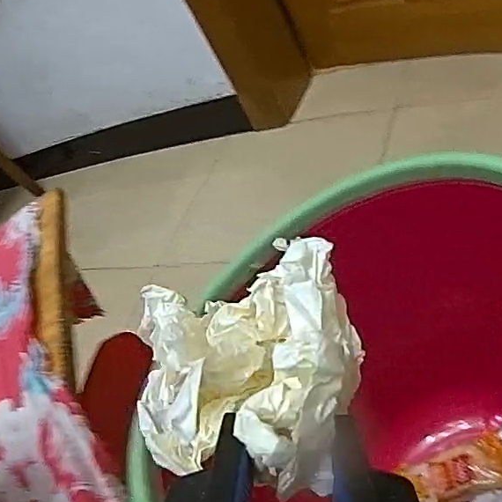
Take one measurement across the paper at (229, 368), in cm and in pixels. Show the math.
Real span ≈ 5.0 cm
Opposite edges: (153, 368), (359, 368)
Span in pixels = 359 − 153 = 206 px
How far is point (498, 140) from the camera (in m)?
1.078
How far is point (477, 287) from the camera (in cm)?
32.3
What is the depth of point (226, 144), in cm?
149.8
